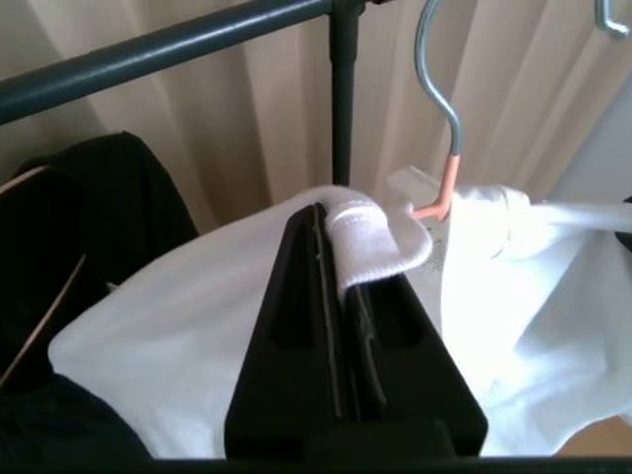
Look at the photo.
Which is the closer of the two, the spot at (x=260, y=199) or the spot at (x=103, y=443)?
Answer:
The spot at (x=103, y=443)
